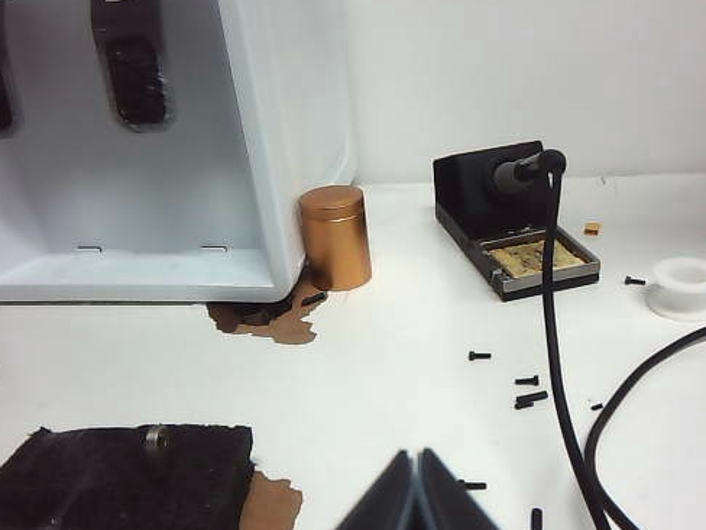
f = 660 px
Prompt: Is the soldering stand @ (511,225) nearer than 700 millimeters to the camera or not?
Response: yes

Prompt: Distance of the soldering stand @ (511,225) relative to the black sponge @ (107,510)?
Response: 350 millimeters or so.

Prompt: Nearer to camera: the copper can @ (333,238), or the black sponge @ (107,510)?
Response: The black sponge, by the look of it.

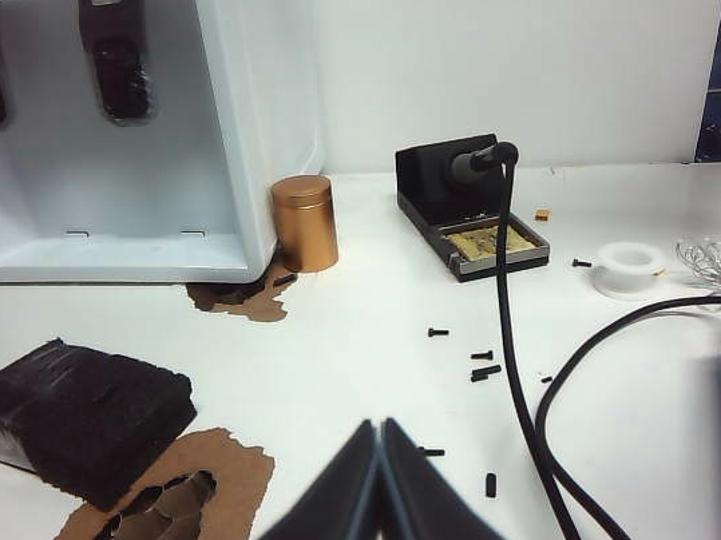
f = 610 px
Prompt: Is the soldering iron stand @ (467,211) nearer than 300 millimeters to the camera or not?
Response: no

Prompt: Distance of the soldering iron stand @ (467,211) relative to the spot at pixel (106,159)?
Response: 291 millimeters or so.

Prompt: Nearer to camera: the spot at pixel (474,416), or the spot at pixel (257,141)?
Response: The spot at pixel (474,416), by the look of it.

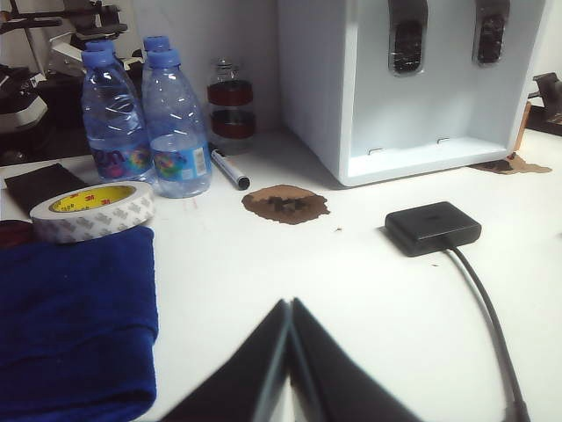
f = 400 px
Prompt: Is the blue cloth @ (75,317) nearer than 200 millimeters to the camera or not?
Response: no

Prompt: Distance of the black USB adpator box @ (432,227) relative to the tape roll @ (92,210)?
Response: 318 millimeters or so.

Prompt: Nearer to camera: the spot at pixel (459,40), or the tape roll @ (92,210)?
Response: The tape roll @ (92,210), by the look of it.

